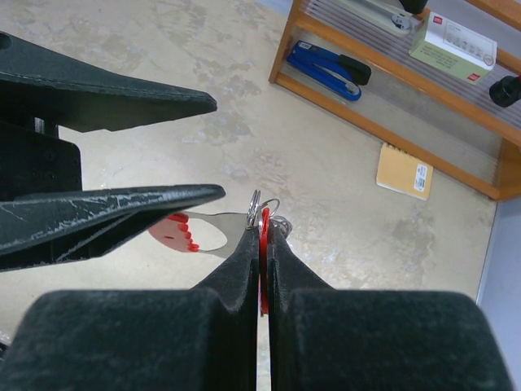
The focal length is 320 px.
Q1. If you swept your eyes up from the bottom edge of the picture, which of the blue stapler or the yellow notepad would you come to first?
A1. the yellow notepad

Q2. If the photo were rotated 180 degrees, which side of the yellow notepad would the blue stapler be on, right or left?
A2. right

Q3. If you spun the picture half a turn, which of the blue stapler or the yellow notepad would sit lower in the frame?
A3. the blue stapler

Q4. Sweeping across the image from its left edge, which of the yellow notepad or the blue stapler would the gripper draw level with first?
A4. the blue stapler

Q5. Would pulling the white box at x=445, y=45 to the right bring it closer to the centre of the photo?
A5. no

